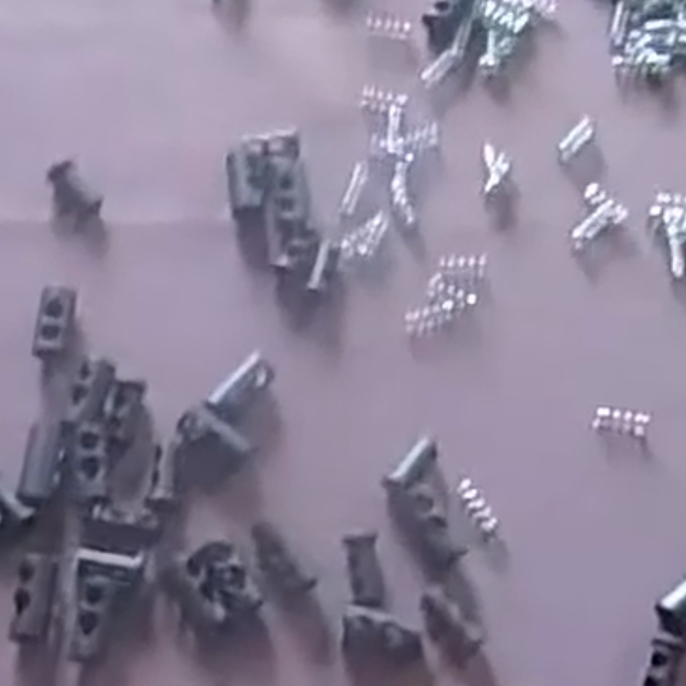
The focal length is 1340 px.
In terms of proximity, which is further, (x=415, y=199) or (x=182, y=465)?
(x=415, y=199)

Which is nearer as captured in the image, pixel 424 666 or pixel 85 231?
pixel 424 666

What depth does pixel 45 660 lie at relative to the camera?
0.303 m

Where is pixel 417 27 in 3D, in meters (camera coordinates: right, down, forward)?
(0.021, -0.091, 0.385)

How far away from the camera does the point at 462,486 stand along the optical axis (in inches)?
13.03

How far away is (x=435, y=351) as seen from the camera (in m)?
0.348

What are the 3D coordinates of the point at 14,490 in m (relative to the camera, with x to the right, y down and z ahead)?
(-0.077, 0.035, 0.314)

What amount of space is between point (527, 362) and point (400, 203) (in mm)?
54

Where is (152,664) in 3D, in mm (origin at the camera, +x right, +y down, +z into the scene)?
(-43, 72, 307)

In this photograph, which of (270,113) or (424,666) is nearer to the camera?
(424,666)

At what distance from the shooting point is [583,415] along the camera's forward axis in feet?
1.128

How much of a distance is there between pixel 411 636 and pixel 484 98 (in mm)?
153

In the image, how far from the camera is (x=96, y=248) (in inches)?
13.67

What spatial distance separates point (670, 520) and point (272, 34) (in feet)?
0.556

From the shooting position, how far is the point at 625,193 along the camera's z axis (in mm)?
370

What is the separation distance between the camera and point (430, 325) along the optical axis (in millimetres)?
347

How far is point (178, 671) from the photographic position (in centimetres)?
30.8

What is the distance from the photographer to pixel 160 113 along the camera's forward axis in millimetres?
364

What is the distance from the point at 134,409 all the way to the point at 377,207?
86 millimetres

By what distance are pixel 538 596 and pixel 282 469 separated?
0.067 metres

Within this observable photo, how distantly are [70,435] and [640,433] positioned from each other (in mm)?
141
